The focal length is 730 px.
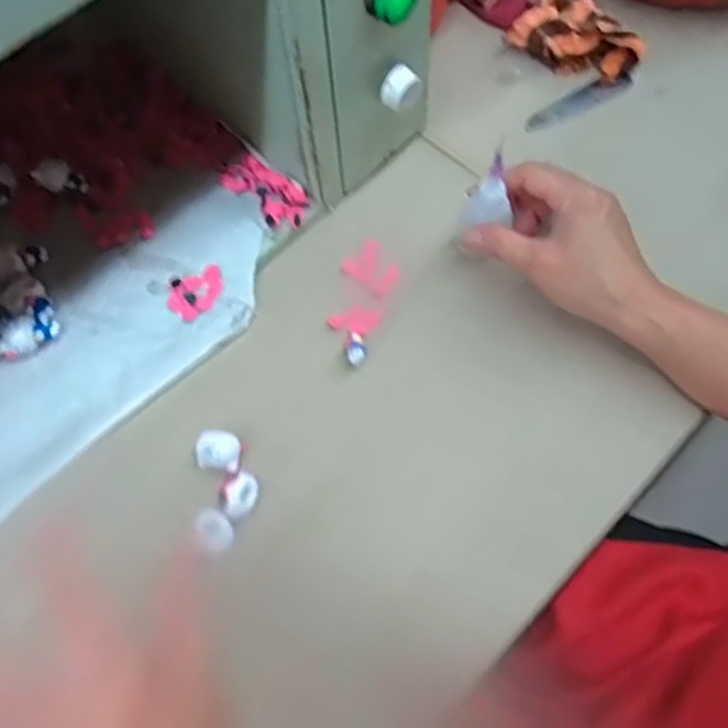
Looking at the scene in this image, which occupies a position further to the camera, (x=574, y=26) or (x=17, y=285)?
(x=574, y=26)

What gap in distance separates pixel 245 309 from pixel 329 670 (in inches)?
9.23

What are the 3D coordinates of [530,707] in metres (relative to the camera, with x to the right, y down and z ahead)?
(0.104, 0.215, 0.459)

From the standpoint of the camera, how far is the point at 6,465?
0.42m

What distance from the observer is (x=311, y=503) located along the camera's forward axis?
1.614 ft

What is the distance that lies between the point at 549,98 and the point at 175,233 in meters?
0.30

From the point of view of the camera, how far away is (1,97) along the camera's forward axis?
0.51 meters

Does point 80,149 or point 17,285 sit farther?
point 80,149

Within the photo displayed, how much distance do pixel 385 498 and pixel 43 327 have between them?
243mm

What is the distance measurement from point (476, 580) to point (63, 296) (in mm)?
322

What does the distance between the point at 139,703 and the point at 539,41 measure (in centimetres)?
50.2

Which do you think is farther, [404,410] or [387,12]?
[404,410]

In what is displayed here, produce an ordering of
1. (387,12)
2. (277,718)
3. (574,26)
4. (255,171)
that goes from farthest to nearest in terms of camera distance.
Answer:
(574,26) → (255,171) → (277,718) → (387,12)

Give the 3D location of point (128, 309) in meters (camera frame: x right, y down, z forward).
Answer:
(-0.148, -0.034, 0.460)

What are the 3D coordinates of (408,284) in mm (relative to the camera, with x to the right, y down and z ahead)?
(29, -52, 476)

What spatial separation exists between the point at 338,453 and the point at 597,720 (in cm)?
23.1

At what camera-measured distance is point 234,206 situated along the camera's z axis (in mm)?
491

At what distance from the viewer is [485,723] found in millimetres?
457

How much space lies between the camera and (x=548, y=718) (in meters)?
0.46

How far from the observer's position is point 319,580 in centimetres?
48.0

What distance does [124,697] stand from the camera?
27.9 cm

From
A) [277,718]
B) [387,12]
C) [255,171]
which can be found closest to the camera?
[387,12]

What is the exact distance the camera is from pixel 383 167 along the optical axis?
0.52 metres
